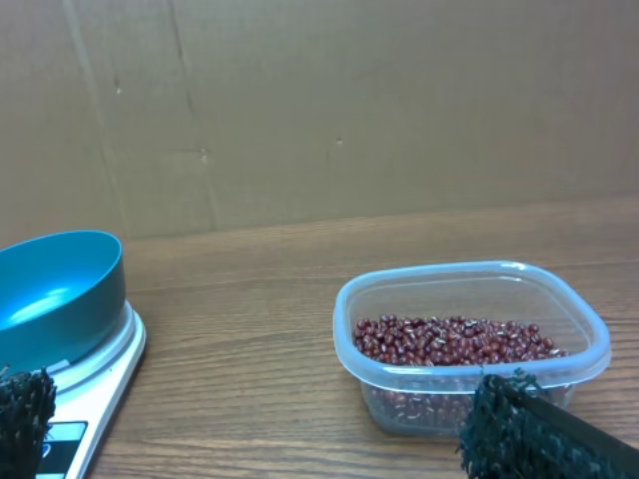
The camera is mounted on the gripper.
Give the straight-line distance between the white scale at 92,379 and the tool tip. 30.5 centimetres
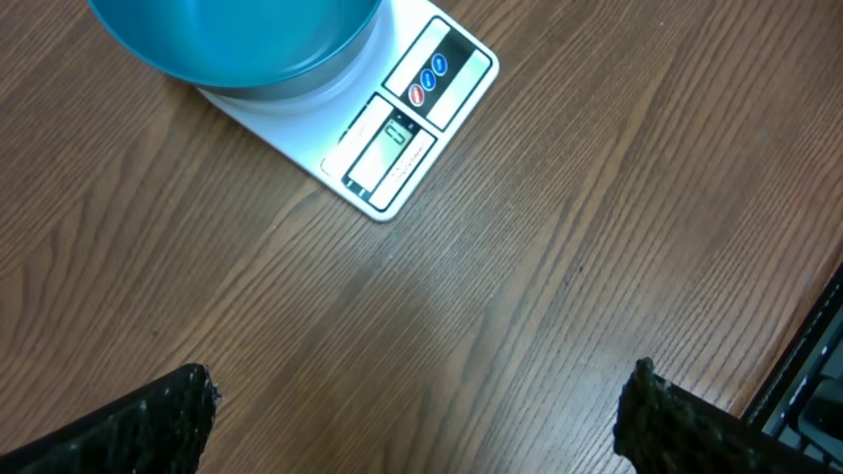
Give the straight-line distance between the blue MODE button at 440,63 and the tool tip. 26.7 centimetres
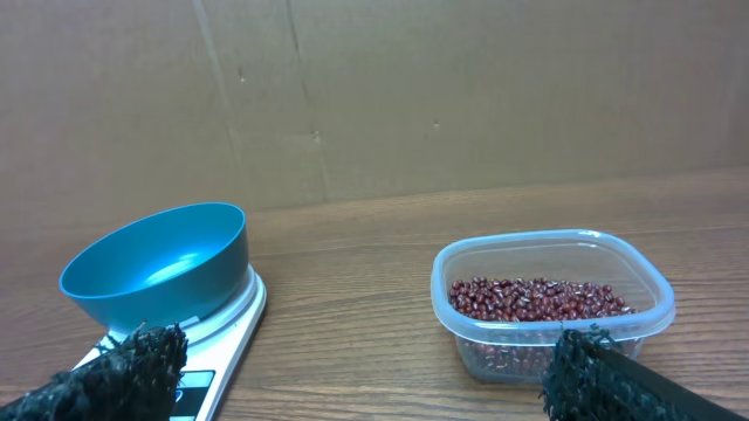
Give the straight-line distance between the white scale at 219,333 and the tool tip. 30.5 centimetres
